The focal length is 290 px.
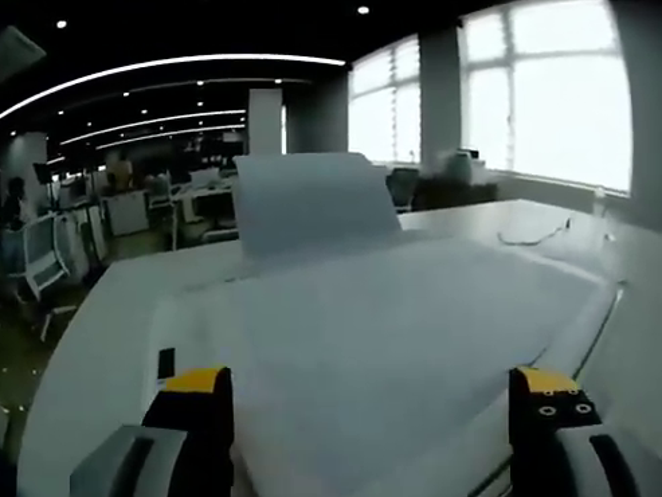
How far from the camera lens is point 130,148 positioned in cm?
436.0

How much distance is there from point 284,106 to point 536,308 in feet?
21.969

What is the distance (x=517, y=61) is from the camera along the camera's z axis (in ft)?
5.694

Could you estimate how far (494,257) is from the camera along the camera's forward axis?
11.26 inches

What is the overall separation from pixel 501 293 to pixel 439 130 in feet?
10.264

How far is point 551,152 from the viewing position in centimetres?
174.1

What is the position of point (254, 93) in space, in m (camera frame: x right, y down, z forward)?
(-1.640, -3.112, 5.008)

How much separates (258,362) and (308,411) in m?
0.048

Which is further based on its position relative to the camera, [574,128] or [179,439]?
[574,128]

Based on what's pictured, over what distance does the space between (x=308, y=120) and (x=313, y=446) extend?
20.718 ft

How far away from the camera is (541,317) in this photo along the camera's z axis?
16.2 cm

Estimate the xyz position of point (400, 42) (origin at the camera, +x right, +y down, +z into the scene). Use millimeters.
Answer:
(856, -2767, 2979)

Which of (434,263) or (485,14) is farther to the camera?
(485,14)

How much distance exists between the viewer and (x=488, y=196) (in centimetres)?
225.2

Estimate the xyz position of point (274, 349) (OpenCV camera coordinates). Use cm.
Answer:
(-3.5, 6.2, 16.4)

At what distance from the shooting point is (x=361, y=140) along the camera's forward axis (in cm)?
431.7

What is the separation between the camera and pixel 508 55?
5.914ft

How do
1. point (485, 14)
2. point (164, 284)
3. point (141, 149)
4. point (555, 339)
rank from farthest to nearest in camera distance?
1. point (141, 149)
2. point (485, 14)
3. point (164, 284)
4. point (555, 339)

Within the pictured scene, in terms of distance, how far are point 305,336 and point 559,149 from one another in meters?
2.552

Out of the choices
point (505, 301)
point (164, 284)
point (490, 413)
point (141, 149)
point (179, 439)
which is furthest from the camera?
point (141, 149)

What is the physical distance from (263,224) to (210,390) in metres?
0.258

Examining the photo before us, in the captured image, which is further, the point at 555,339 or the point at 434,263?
the point at 434,263

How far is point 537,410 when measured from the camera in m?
0.063
